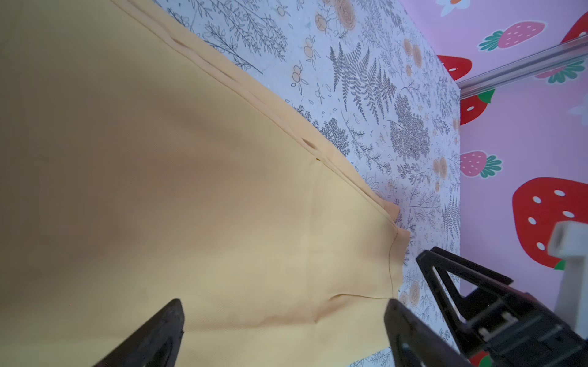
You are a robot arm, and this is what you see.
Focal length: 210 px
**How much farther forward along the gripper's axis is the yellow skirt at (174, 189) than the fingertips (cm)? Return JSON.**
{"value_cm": 6.2}

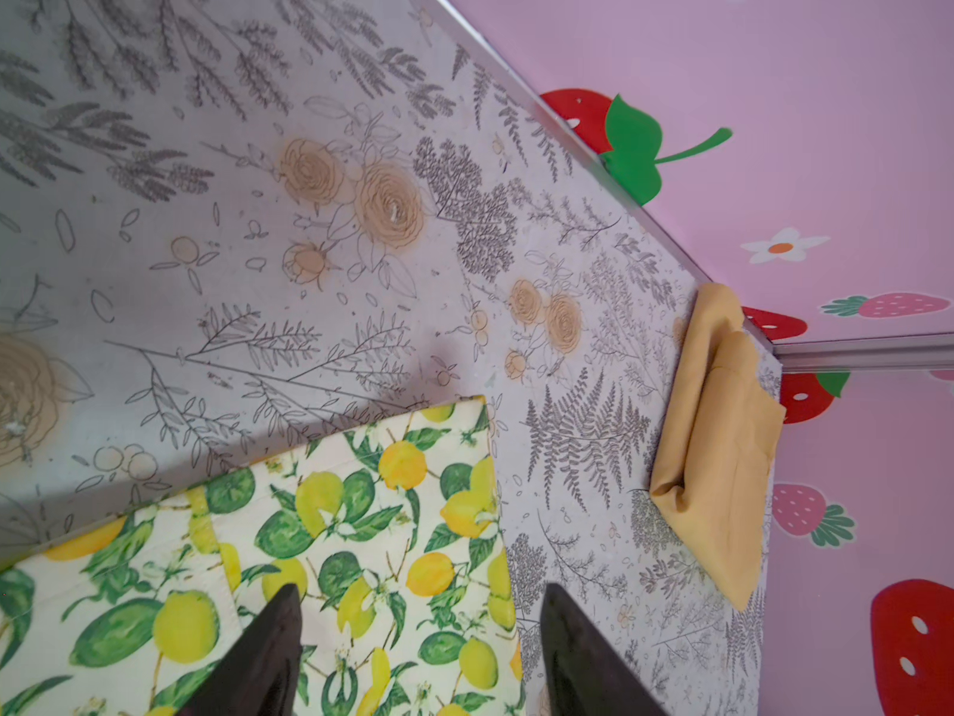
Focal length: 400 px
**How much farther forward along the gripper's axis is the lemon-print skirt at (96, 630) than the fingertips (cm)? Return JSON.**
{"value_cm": 1.9}

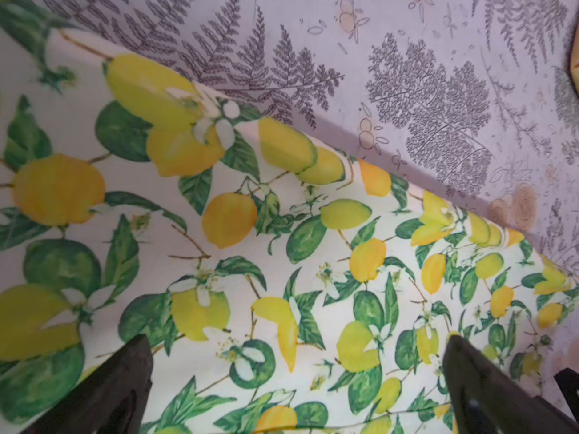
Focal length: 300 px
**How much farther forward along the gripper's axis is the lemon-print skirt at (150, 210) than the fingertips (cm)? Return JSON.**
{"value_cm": 2.5}

